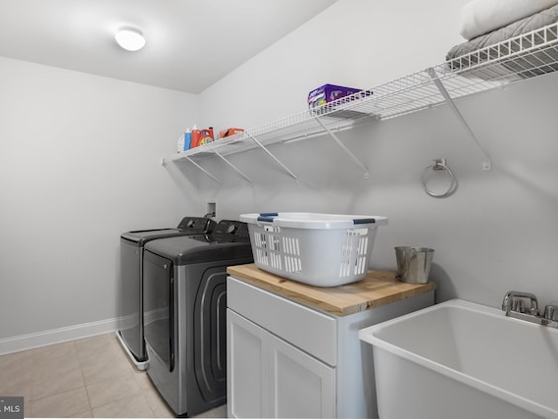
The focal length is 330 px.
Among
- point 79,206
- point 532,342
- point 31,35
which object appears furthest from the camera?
point 79,206

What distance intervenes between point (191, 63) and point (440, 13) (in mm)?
1992

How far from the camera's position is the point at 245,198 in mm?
2784

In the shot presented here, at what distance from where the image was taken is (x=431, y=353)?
1262 mm

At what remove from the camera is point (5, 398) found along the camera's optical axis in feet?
4.43

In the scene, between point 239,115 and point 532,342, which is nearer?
point 532,342

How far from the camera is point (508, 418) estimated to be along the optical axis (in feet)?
2.46

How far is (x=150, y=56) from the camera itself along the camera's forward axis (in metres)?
2.62

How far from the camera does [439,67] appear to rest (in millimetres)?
1077

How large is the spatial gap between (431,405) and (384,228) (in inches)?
36.5

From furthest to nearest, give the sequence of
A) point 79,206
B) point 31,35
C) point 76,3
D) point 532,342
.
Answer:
point 79,206, point 31,35, point 76,3, point 532,342

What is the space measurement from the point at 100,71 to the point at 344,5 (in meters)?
2.19

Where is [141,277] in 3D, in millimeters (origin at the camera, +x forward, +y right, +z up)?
(2334, -972, -479)

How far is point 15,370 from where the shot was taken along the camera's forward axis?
7.76 feet

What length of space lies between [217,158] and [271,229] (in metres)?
1.88

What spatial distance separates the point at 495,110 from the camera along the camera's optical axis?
1296 millimetres

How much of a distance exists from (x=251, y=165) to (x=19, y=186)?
190cm

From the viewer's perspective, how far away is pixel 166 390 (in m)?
1.99

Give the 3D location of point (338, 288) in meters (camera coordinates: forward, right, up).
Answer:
(1.32, 0.23, -0.31)

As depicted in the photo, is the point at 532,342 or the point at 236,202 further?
the point at 236,202

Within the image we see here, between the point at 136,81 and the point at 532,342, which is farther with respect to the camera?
the point at 136,81

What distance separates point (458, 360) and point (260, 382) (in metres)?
0.80

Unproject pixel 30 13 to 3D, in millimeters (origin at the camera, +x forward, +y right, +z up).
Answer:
(2025, -1538, 1215)
